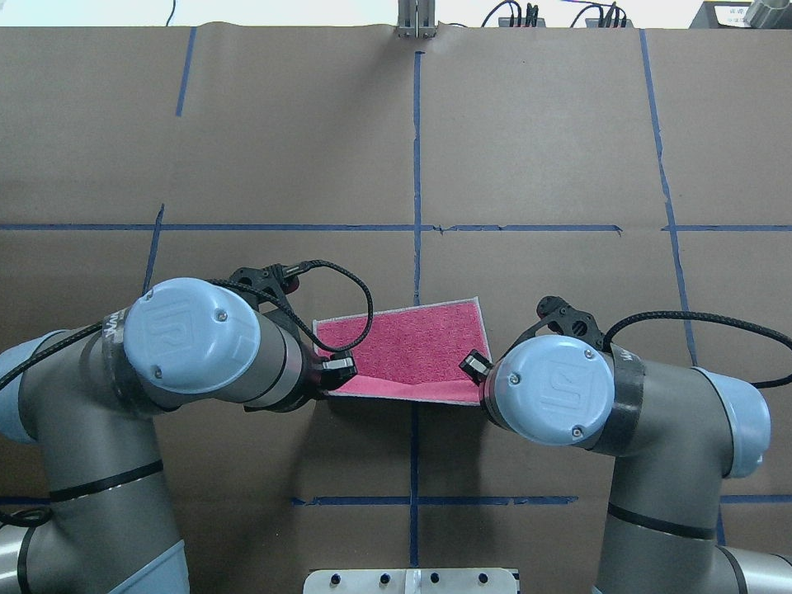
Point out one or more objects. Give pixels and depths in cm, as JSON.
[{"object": "silver metal cylinder", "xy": [761, 14], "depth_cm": 107.8}, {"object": "aluminium frame post", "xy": [416, 18], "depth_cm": 99.0}]
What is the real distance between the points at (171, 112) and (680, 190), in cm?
85.0
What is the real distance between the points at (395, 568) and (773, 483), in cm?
51.0
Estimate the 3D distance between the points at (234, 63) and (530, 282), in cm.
64.1
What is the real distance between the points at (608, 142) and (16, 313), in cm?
94.8
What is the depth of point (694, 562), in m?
0.39
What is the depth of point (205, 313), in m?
0.37
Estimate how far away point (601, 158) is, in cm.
94.1
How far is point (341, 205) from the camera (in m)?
0.91
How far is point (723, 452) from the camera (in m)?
0.41
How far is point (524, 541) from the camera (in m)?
0.74
